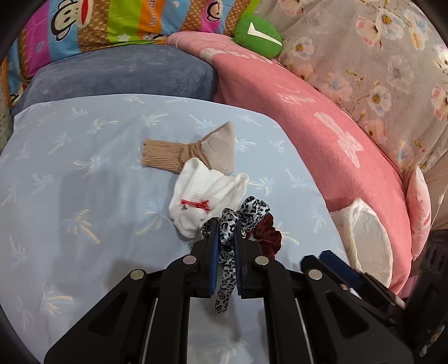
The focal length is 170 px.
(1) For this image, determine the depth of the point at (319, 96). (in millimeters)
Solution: 733
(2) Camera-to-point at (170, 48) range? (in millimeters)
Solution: 583
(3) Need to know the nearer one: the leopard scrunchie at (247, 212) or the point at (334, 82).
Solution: leopard scrunchie at (247, 212)
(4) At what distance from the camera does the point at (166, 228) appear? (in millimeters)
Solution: 170
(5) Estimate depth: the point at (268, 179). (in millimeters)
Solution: 273
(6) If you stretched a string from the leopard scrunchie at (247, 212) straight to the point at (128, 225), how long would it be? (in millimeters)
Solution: 123
